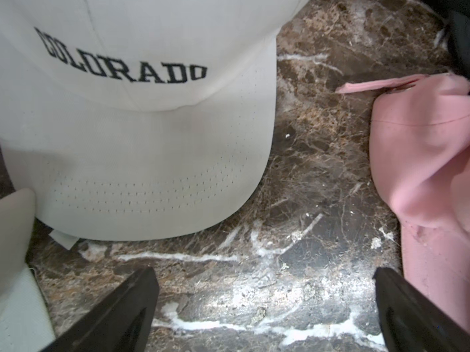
The gripper needs to line up with the off-white COLORADO cap located at <137, 55>; what side-to-side move does that take?
1: 5.2 centimeters to the right
2: 5.2 centimeters to the left
-> 2
Find: distance between gripper tips and the pink LA cap located at <467, 176>.
1: 12.1 centimeters
2: 26.4 centimeters
3: 5.5 centimeters
-> 1
How far must the jaws travel forward to reach the level of the off-white COLORADO cap located at <137, 55>?
1: 2.4 centimeters
2: 3.7 centimeters
-> 2
